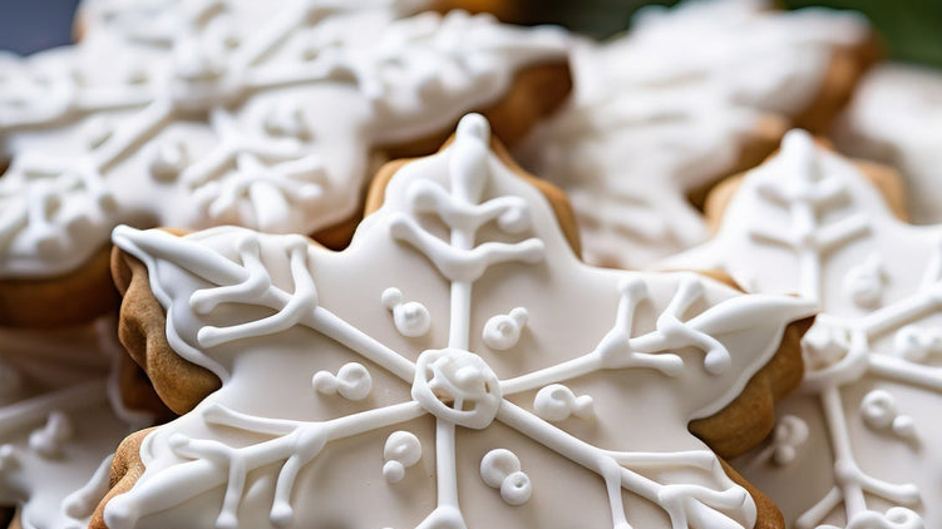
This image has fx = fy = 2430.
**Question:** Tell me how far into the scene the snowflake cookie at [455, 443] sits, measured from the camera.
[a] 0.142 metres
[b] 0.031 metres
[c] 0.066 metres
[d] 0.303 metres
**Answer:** d

